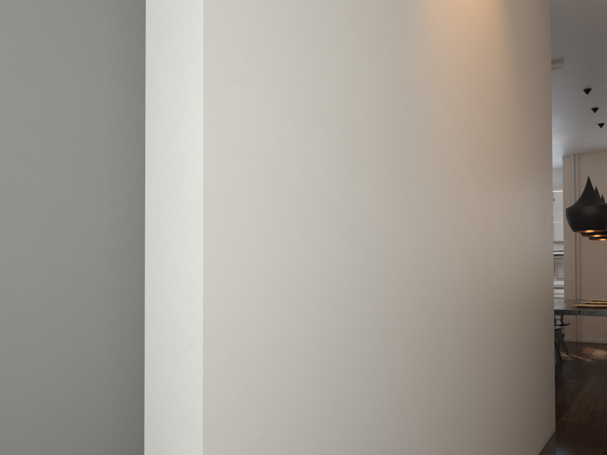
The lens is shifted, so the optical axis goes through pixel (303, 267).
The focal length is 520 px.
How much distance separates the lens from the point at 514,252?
8.12 ft

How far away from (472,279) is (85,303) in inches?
53.4

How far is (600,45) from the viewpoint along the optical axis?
162 inches

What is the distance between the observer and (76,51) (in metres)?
1.72

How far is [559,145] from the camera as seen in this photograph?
725cm

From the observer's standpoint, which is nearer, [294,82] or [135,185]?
[294,82]

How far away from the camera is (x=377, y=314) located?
1.27m

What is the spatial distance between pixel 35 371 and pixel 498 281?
5.81 feet

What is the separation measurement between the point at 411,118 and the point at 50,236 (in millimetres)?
1153

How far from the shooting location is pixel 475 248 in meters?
1.96

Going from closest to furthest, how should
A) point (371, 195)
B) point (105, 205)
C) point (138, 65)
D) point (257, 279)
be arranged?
point (257, 279), point (371, 195), point (105, 205), point (138, 65)

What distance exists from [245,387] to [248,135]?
42cm

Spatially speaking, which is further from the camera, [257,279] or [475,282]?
[475,282]

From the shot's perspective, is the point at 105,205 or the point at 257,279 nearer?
the point at 257,279

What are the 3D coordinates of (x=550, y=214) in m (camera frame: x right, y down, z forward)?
(1.56, -0.33, 3.30)

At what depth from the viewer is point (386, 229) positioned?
1321 millimetres

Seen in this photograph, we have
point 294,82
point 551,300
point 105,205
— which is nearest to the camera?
point 294,82

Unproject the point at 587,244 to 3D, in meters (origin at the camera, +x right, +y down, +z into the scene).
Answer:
(4.19, -0.32, 7.74)

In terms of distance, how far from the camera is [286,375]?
0.96 m

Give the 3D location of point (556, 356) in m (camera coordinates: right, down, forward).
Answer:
(2.91, 1.03, 6.01)

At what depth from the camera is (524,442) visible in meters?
2.59

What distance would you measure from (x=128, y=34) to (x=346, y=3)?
106cm

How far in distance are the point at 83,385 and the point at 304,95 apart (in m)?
1.25
